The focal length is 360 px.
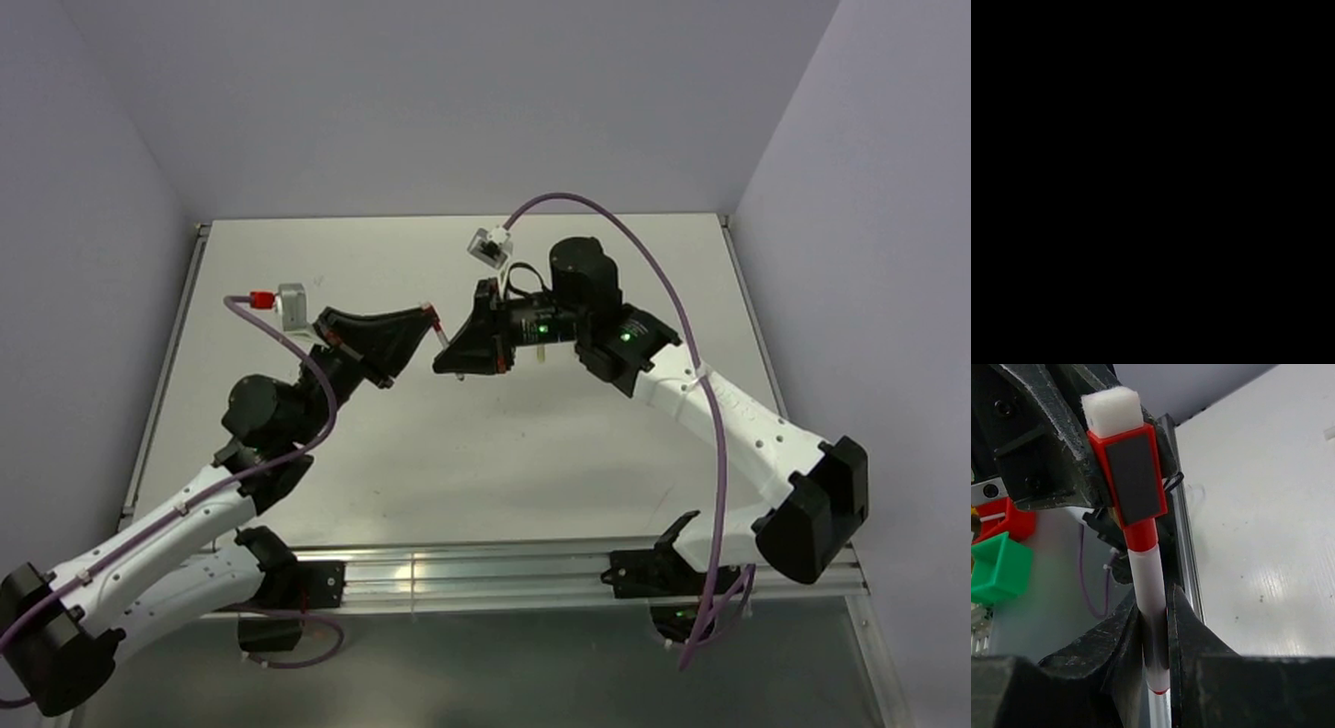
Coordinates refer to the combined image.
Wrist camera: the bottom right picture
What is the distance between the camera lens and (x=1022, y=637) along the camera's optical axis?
0.723 m

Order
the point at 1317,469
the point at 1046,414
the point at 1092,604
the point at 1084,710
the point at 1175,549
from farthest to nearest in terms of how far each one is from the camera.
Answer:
the point at 1092,604 → the point at 1175,549 → the point at 1317,469 → the point at 1046,414 → the point at 1084,710

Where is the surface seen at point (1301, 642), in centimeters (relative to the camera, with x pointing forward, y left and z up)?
(40.5, -17.1, -11.1)

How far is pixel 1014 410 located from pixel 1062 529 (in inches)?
26.02

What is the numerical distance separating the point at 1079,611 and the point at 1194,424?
0.406 m

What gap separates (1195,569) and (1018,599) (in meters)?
0.437

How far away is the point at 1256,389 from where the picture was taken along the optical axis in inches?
24.19

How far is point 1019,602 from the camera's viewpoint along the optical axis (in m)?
0.779

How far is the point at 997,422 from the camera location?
0.466 feet

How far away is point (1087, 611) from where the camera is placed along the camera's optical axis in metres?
0.640

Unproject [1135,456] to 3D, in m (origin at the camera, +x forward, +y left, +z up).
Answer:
(0.086, 0.004, 0.021)

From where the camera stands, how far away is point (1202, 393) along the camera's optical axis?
27.22 inches

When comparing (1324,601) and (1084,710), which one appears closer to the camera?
(1084,710)

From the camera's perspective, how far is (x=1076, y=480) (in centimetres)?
9.7

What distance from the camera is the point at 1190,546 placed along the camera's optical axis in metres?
0.563

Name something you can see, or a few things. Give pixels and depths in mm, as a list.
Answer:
- thin white plastic barrel [1146, 579]: 108 mm
- pale grey table [1310, 567]: 433 mm

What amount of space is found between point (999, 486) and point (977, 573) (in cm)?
77.0

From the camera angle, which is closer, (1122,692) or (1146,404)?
(1122,692)
